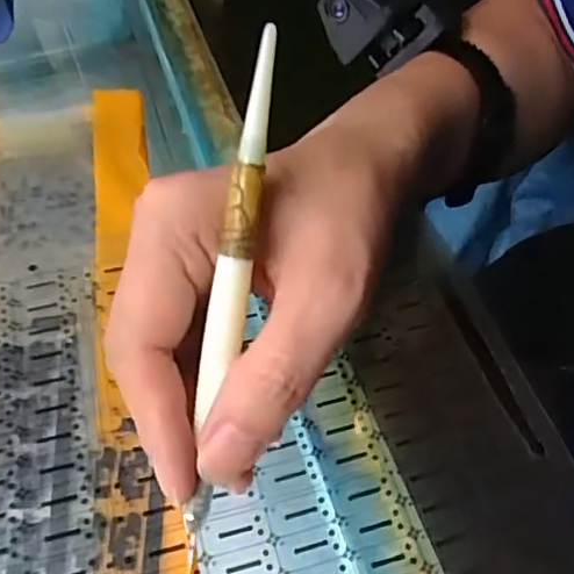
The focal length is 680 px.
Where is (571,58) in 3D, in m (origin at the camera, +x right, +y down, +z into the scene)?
(0.137, -0.110, 0.322)

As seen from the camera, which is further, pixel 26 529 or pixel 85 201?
pixel 85 201

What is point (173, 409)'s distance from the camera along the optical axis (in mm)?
181

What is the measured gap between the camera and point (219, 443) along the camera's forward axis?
179 mm

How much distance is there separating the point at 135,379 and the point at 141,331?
0.041ft

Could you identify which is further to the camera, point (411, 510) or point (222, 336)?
point (411, 510)

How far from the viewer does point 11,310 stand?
0.785ft

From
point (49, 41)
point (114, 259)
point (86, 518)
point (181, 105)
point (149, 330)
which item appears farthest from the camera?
point (49, 41)

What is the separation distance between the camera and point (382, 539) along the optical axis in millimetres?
201

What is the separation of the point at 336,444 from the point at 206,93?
183mm

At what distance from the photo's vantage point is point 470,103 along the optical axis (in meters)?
0.270

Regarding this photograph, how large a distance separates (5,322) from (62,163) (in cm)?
8.1

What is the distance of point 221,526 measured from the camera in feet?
0.663

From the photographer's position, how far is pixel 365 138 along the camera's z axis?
0.722 ft

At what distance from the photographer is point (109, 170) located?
27.3 cm

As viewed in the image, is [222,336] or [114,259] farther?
[114,259]

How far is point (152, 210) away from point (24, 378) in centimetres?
8.1

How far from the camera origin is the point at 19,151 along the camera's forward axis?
11.47 inches

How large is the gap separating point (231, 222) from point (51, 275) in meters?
0.100

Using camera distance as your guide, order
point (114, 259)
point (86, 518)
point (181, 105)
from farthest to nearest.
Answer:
point (181, 105)
point (114, 259)
point (86, 518)

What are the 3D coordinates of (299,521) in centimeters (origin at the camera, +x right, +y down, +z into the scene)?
(0.4, 7.0, 20.5)

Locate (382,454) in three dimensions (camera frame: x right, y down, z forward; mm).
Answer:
(30, 53, 215)

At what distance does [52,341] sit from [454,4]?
4.987 feet
